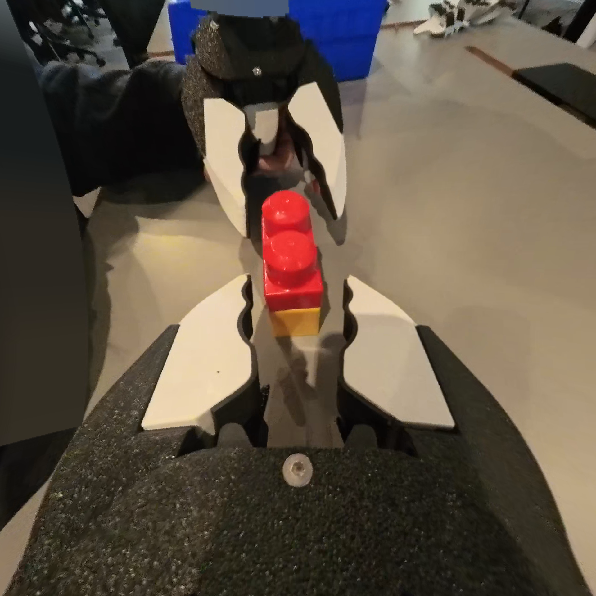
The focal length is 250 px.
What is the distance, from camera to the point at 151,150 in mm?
265

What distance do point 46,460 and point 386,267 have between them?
0.851ft

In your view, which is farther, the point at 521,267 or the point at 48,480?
the point at 521,267

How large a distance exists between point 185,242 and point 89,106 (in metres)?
0.160

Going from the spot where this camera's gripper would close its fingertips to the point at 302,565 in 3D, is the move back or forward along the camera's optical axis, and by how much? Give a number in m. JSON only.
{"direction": "back", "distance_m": 0.105}

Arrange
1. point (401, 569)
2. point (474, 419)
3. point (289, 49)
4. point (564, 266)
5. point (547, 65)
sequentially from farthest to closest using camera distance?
1. point (547, 65)
2. point (564, 266)
3. point (289, 49)
4. point (474, 419)
5. point (401, 569)

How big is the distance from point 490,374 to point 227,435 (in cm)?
17.5

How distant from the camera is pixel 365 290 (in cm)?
11.2

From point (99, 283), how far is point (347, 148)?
297mm

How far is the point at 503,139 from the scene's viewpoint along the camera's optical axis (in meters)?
0.296

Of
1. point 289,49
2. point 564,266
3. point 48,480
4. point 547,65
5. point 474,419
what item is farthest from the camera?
point 547,65

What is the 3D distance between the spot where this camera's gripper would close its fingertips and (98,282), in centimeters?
18.5

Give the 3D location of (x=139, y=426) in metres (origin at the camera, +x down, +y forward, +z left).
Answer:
(0.031, 0.059, 0.038)

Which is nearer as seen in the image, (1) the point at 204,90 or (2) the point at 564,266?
(1) the point at 204,90

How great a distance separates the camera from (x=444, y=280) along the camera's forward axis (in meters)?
0.199

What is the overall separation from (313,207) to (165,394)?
22.3 cm

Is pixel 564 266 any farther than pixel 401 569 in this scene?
Yes

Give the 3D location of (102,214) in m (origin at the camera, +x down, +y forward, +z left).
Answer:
(-0.087, 0.259, 0.203)

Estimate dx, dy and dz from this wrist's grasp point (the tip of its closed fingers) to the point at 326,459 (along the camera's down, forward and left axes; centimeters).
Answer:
(4.2, -9.3, -0.6)

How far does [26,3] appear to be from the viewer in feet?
6.594

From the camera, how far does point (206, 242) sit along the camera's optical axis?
0.763 ft

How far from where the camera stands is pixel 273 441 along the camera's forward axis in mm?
147

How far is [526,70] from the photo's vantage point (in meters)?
0.388

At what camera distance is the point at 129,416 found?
0.202 ft

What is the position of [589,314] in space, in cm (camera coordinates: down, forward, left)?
(1.2, 17.8, -20.8)

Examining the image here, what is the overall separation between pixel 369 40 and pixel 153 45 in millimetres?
462

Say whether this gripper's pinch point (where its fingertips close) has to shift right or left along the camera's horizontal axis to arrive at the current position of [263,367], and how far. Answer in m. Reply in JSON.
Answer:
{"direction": "left", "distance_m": 0.023}
